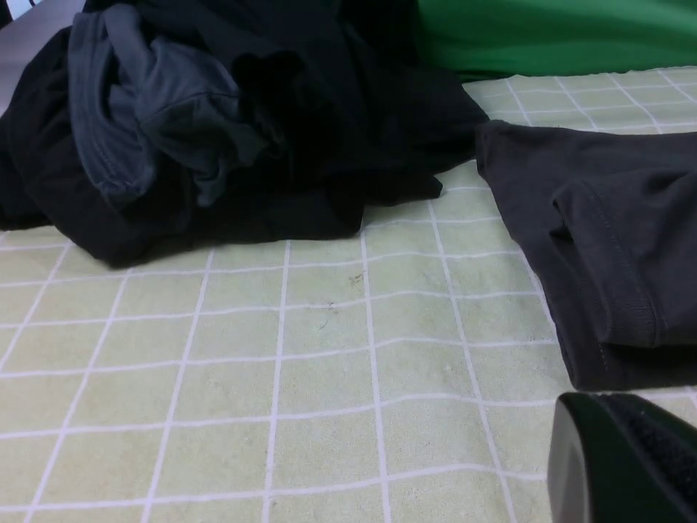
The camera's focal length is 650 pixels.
What's nearer the camera in this picture, the spot at pixel (513,118) or the spot at pixel (208,375)?

The spot at pixel (208,375).

Depth reading at the spot at pixel (555,375)? I need it in inches. A rough figure will do. Spell it out.

Twelve inches.

Tell me the distance between the spot at pixel (520,410) and the spot at pixel (353,264). I need it in inches. A rough figure will do. Spell it out.

Six inches.

How far is the spot at pixel (102,264) from where the picture was taken? I need it in inches. A rough figure will do. Spell it out.

Sixteen inches.

I need the actual distance from the spot at pixel (513,118) to the spot at pixel (208,375), not the on-screen one. I need it in inches. A rough figure will do. Spell it out.

Fourteen inches.

What's the camera's distance to the spot at pixel (353,264)? I need it in inches. A rough figure will do. Spell it out.

Sixteen inches.

What depth does the camera see the spot at pixel (660,343) at? I need it in inches. A rough figure will do. Spell it out.

Twelve inches.

